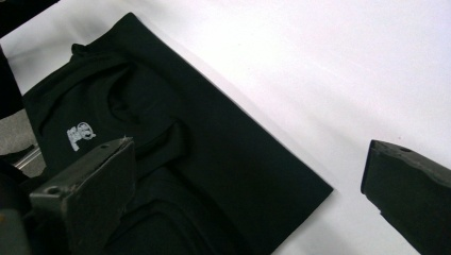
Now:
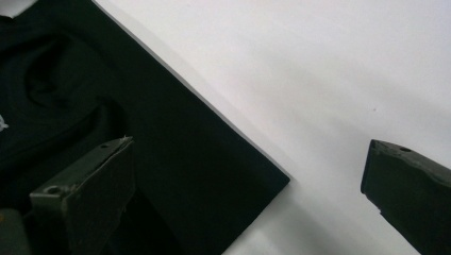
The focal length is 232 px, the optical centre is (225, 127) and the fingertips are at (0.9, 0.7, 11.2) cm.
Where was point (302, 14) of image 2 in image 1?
[337, 58]
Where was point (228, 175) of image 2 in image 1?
[281, 184]
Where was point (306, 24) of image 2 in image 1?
[341, 67]
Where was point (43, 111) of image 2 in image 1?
[123, 124]
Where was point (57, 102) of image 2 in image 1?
[133, 118]
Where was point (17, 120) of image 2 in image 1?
[102, 131]
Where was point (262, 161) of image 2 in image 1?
[309, 174]
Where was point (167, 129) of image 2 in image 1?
[228, 144]
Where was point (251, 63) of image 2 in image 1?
[296, 95]
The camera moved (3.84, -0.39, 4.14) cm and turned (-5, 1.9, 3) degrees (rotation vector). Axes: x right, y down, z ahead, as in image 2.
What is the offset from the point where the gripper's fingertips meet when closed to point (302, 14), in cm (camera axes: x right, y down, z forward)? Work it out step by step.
In image 1: (337, 58)
Lens distortion: small
Corrected for the turn = (337, 58) rotated by (5, -1.9, -3) degrees = (327, 31)
Parallax in x = 327 − 302 = 25 px
Pixels from centre = 327 − 225 = 102 px
Depth = (focal length × move right − pixels from centre × move ahead) / parallax = (232 × 3.84 − 102 × 4.14) / 25 = (890.88 − 422.28) / 25 = 468.6 / 25 = 18.7 cm
Right of the camera ≈ 6.3 cm
Down from the camera ≈ -9.3 cm
From the fingertips = (right, down, depth) − fingertips = (6.3, -9.3, 18.7) − (0.9, 0.7, 11.2) = (5.4, -10.0, 7.5) cm
Between the fingers? no
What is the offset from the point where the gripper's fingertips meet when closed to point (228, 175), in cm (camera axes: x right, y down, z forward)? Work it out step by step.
In image 1: (281, 184)
Lens distortion: small
Corrected for the turn = (281, 184) rotated by (5, -1.9, -3) degrees = (274, 160)
Parallax in x = 274 − 228 = 46 px
Pixels from centre = 274 − 225 = 49 px
Depth = (focal length × move right − pixels from centre × move ahead) / parallax = (232 × 3.84 − 49 × 4.14) / 46 = (890.88 − 202.86) / 46 = 688.02 / 46 = 15.0 cm
Right of the camera = (x − centre x) × depth / focal length = (228 − 225) × 15.0 / 232 = 0.2 cm
Down from the camera = (y − centre y) × depth / focal length = (175 − 127) × 15.0 / 232 = 3.1 cm
From the fingertips = (right, down, depth) − fingertips = (0.2, 3.1, 15.0) − (0.9, 0.7, 11.2) = (-0.7, 2.4, 3.8) cm
Between the fingers? no
